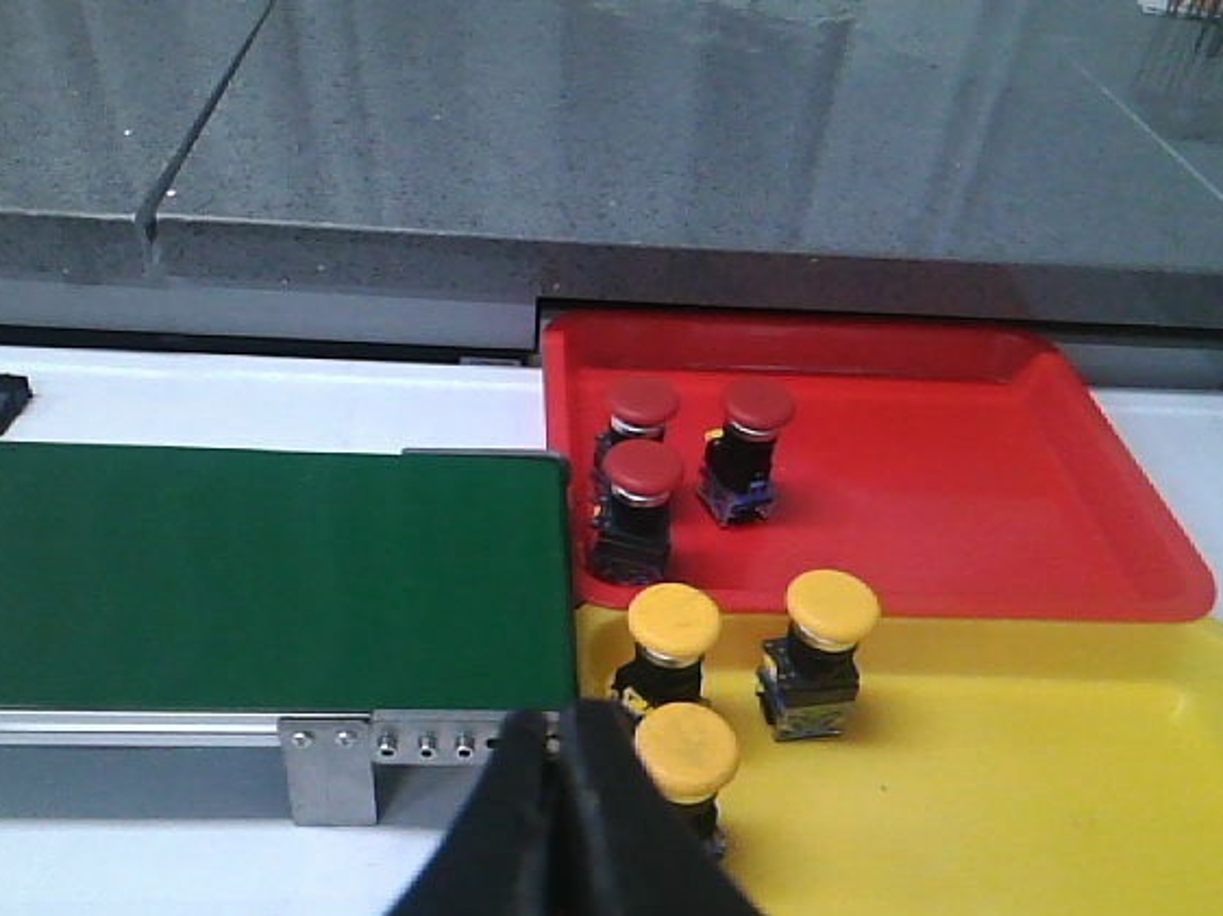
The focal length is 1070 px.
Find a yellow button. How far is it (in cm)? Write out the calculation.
Position in the image: (673, 619)
Edges: (627, 621), (719, 621)
Size in pixels = 719 - 627 = 92 px
Actual size ≈ 3.6 cm
Depth = focal length * actual size / size in pixels = 1070 * 3.6 / 92 = 41.9 cm
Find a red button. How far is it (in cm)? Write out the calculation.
Position in the image: (638, 466)
Edges: (603, 468), (682, 468)
Size in pixels = 682 - 603 = 79 px
Actual size ≈ 3.6 cm
Depth = focal length * actual size / size in pixels = 1070 * 3.6 / 79 = 48.8 cm
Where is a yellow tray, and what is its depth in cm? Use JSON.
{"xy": [1017, 858], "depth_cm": 43.8}
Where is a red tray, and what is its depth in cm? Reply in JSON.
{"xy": [947, 468], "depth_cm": 62.5}
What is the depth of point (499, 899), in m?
0.077
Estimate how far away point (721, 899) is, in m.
0.076
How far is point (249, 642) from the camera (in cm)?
41.3
